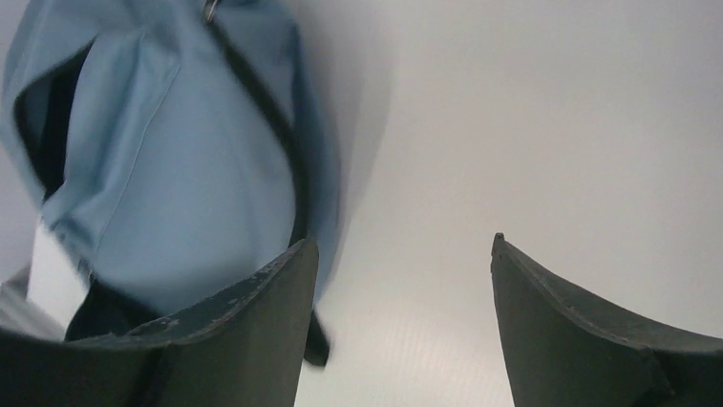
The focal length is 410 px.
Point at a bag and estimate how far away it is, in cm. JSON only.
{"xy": [167, 138], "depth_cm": 30.1}
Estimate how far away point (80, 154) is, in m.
0.325
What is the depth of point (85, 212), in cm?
35.8
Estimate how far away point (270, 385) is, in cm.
9.6
